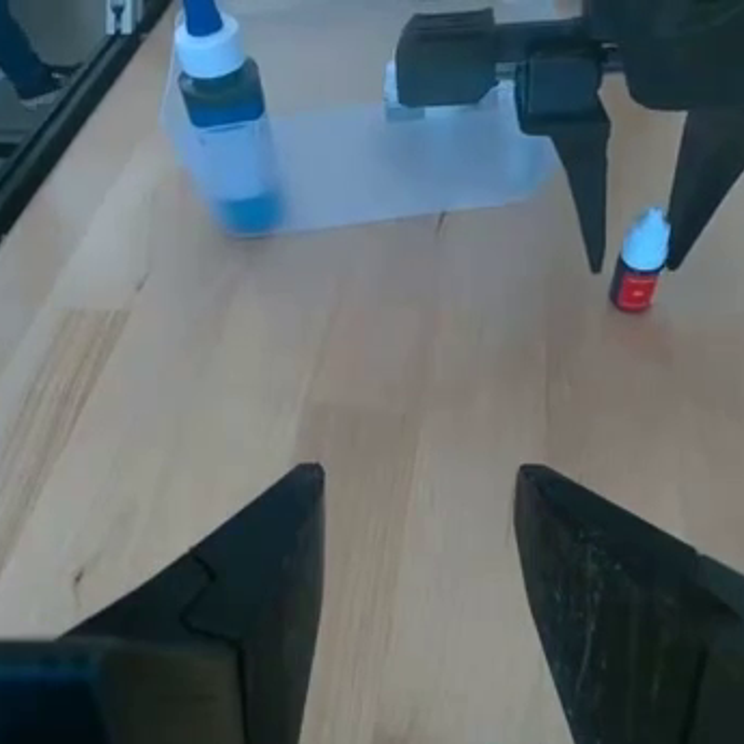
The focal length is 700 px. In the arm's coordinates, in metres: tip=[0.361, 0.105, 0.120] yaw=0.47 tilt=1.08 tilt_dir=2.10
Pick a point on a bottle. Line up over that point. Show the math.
Bottle: pixel (639, 264)
Where the gripper would land: (443, 729)
Error right in the picture ≈ 0.090 m
Error up in the picture ≈ 0.160 m
Picture right, in the arm's axes = (cos(yaw), sin(yaw)) = (cos(0.47), sin(0.47)) = (0.892, 0.453)
Picture up, in the arm's axes = (-sin(yaw), cos(yaw)) = (-0.453, 0.892)
Move = error right × picture right + error up × picture up = 0.090 × (0.892, 0.453) + 0.160 × (-0.453, 0.892) = (0.008, 0.183) m
Goal = tip + move = (0.361, 0.105) + (0.008, 0.183) = (0.369, 0.288) m
Length of the move = √(0.008² + 0.183²) = 0.183 m
Lined up already (within 0.02 m)? 0.183 ≥ 0.02, so no
